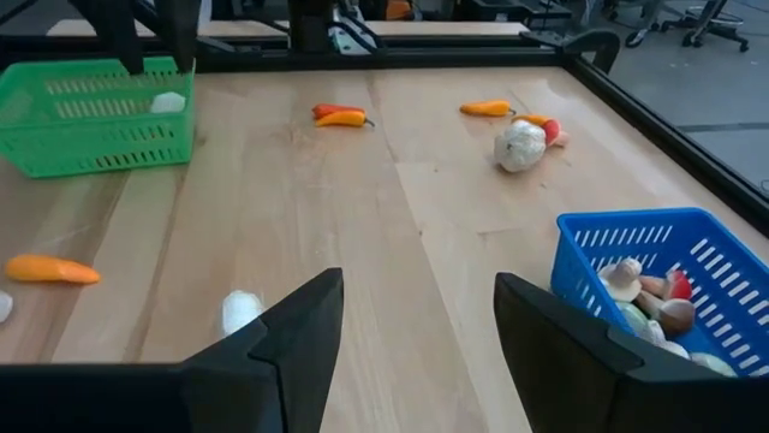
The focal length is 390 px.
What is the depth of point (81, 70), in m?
0.370
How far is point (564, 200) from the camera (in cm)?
35.2
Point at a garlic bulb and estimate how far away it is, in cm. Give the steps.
Location: (519, 143)
Endpoints: (501, 164), (538, 127)
Size in the image = sqrt((538 - 501)**2 + (164 - 127)**2) = 52 px
Physical size ~ 4.6 cm
Distance = focal length * physical size / size in the image = 390 * 4.6 / 52 = 34.5 cm
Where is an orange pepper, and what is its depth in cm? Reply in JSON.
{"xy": [28, 268], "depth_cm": 24.8}
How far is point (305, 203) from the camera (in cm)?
32.7
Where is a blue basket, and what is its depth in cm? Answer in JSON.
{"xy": [674, 238], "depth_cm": 27.1}
